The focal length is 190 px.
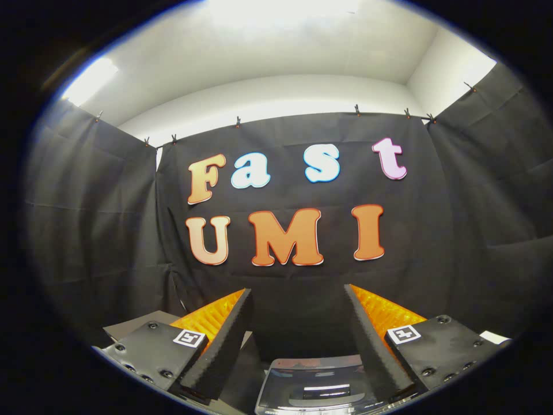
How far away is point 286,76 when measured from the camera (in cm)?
190.1

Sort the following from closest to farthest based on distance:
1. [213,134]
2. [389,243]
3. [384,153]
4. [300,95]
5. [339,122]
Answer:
[389,243], [384,153], [339,122], [213,134], [300,95]

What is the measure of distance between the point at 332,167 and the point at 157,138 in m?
1.694

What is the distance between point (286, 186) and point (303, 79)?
191.6 cm

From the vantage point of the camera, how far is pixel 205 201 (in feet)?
3.694

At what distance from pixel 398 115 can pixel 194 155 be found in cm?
154.3

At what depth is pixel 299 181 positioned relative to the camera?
3.297 feet

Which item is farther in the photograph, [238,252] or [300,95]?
[300,95]

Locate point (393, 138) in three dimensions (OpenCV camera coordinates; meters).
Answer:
(0.727, -0.521, 0.966)

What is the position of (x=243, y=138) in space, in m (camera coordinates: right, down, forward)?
(-0.236, -0.542, 1.200)

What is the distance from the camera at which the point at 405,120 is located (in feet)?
3.266

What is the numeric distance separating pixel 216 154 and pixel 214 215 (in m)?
0.490

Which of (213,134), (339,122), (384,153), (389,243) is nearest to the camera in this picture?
(389,243)

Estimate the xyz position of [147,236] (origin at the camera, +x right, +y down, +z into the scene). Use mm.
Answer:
(-890, 211, 1061)

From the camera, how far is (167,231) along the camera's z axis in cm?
115.9

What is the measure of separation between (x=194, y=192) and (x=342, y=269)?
102.6 cm

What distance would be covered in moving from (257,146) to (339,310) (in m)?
1.194

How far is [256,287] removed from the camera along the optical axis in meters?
0.921

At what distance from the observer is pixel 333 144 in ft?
3.372

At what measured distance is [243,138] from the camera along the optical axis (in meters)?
1.197

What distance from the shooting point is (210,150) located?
1.239 meters

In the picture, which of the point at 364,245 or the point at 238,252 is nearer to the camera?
the point at 364,245

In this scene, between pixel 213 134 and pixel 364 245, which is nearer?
pixel 364 245
